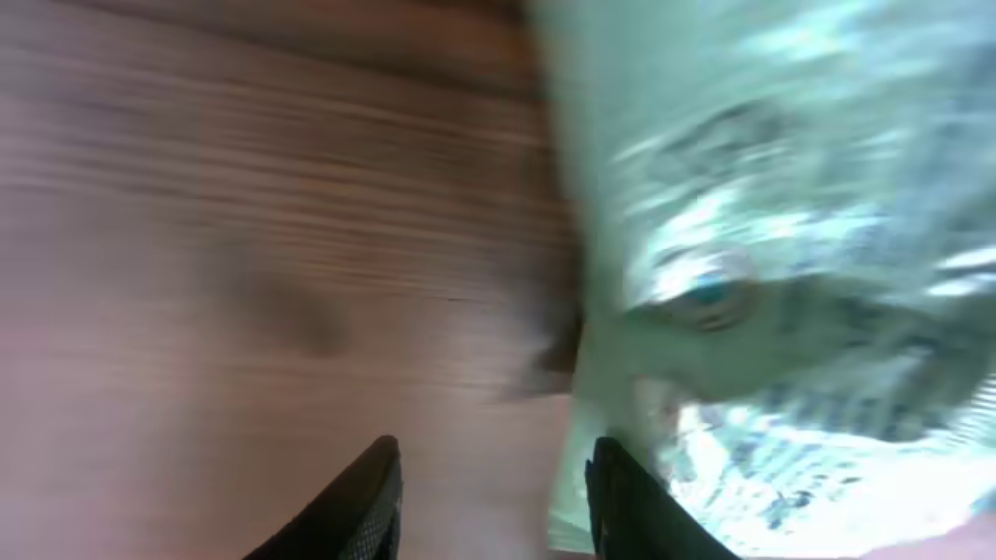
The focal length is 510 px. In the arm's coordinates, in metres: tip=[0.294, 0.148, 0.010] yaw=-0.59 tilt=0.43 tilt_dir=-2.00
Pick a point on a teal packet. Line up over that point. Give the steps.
Teal packet: pixel (778, 265)
Where the gripper would land: (486, 372)
Offset right in the image ≈ 0.047 m
Offset up in the image ≈ 0.034 m
Image right, in the arm's axes = (cos(yaw), sin(yaw)) = (cos(-0.59), sin(-0.59)) = (0.831, -0.556)
Image up, in the arm's axes = (-sin(yaw), cos(yaw)) = (0.556, 0.831)
Move = offset right × image right + offset up × image up = 0.047 × (0.831, -0.556) + 0.034 × (0.556, 0.831) = (0.058, 0.002) m
Goal = tip + move = (0.294, 0.148) + (0.058, 0.002) = (0.352, 0.150) m
Distance to move = √(0.058² + 0.002²) = 0.058 m
Lined up already (within 0.02 m)? 0.058 ≥ 0.02, so no
